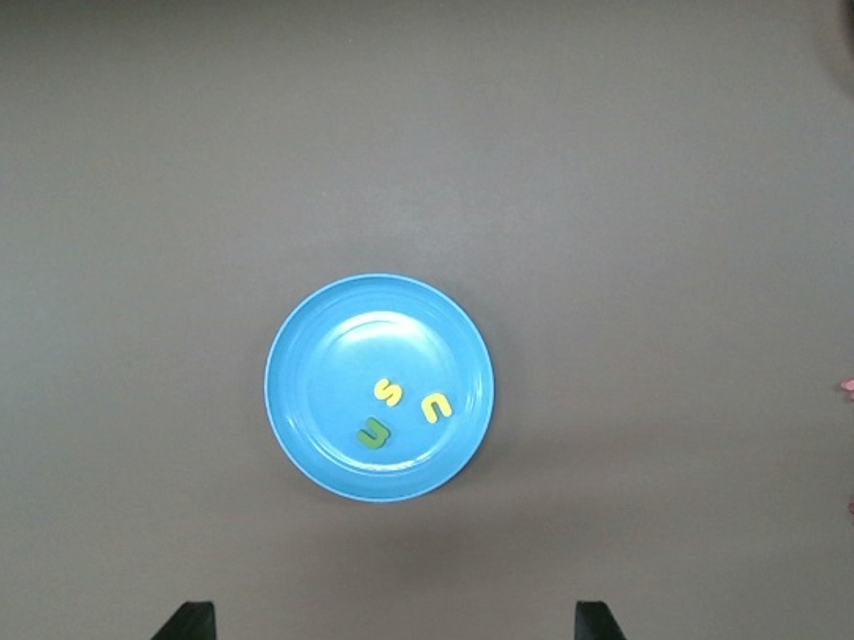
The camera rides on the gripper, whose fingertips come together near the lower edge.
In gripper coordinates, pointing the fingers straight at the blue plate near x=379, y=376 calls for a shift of 40 millimetres to the left and 36 millimetres up.
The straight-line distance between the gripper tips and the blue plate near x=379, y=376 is 387 millimetres.
